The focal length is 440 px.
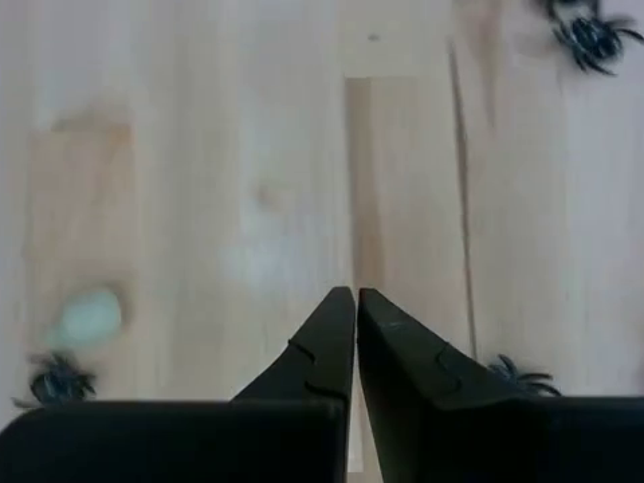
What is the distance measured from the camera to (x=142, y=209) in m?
0.175

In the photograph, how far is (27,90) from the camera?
0.589 feet

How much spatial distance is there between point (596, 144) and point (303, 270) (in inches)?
4.90

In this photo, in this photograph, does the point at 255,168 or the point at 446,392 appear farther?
the point at 255,168

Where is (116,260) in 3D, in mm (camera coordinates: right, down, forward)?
(-83, 8, 174)

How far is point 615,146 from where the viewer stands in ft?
0.553

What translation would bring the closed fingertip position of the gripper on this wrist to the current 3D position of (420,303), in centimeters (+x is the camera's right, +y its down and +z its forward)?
(2.8, 0.6, 5.9)

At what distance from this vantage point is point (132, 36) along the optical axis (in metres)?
0.179

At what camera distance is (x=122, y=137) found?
17.7 cm

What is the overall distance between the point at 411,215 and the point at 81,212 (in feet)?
0.436

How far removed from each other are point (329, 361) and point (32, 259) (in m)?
0.161

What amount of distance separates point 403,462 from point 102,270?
0.483 ft

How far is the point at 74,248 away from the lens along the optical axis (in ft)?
0.576

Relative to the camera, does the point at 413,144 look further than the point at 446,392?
Yes

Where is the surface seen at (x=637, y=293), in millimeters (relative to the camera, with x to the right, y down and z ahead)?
(121, 20, 165)

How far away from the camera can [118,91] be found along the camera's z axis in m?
0.178

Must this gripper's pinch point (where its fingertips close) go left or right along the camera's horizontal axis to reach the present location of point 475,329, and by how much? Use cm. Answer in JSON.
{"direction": "right", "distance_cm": 4.9}

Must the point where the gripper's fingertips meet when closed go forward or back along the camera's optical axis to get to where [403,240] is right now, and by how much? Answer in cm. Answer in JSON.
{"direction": "forward", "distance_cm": 6.1}

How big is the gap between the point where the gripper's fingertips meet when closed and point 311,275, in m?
0.063

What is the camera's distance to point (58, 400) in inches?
6.66

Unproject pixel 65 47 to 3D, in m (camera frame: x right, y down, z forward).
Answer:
(-0.108, -0.081, 0.180)

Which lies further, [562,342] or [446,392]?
[562,342]

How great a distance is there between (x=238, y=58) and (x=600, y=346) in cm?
18.1

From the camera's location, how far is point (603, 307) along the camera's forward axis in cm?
16.6

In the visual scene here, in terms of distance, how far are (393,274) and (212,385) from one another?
83mm
